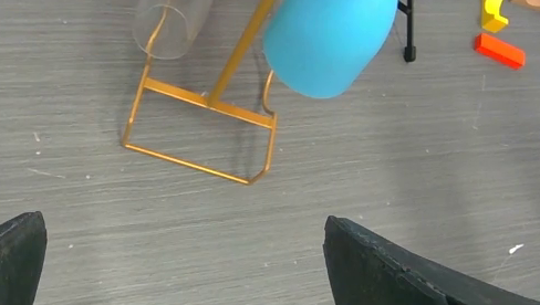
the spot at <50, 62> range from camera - 19 in
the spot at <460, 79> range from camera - 29 in
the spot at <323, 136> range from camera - 24 in
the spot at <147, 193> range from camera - 19 in
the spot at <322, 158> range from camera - 23 in
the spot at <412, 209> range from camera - 24 in
